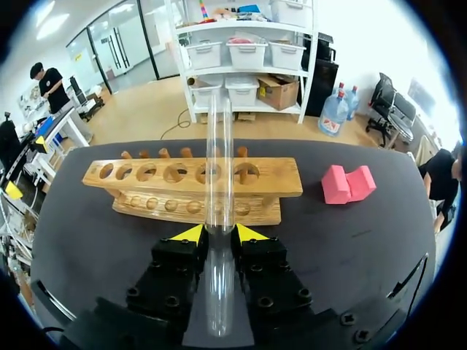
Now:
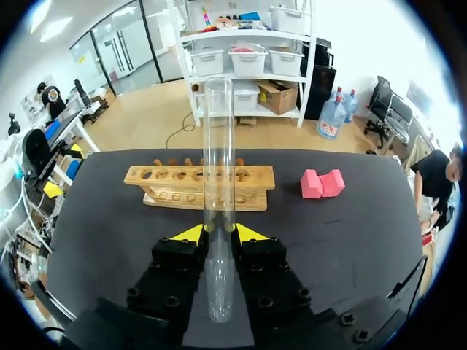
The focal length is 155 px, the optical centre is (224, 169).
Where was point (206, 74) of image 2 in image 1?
[203, 67]
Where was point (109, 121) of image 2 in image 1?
[104, 119]
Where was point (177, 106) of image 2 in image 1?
[173, 103]
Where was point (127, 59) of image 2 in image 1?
[123, 56]
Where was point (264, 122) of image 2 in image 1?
[263, 118]
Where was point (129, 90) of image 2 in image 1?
[125, 87]
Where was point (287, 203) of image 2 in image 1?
[306, 212]
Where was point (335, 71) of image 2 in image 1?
[337, 66]
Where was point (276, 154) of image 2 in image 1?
[288, 146]
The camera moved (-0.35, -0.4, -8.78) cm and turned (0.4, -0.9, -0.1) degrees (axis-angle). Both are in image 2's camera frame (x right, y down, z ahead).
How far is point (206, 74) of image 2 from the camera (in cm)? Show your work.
In image 1: (203, 67)
Lens distortion: too large to triangulate
Estimated depth: about 119.0 cm
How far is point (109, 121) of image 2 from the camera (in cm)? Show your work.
In image 1: (104, 119)
Lens distortion: too large to triangulate
Estimated depth: about 223.7 cm
